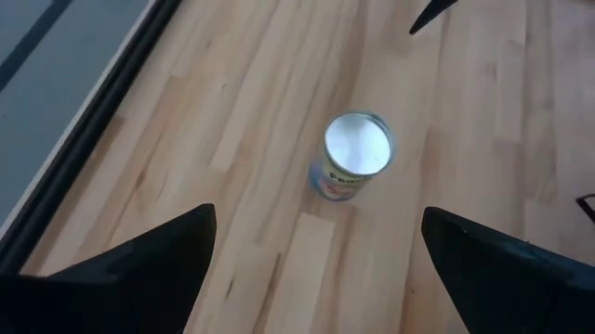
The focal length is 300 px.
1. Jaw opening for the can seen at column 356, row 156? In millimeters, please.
61 mm
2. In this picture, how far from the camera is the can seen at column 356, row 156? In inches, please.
11.0 in
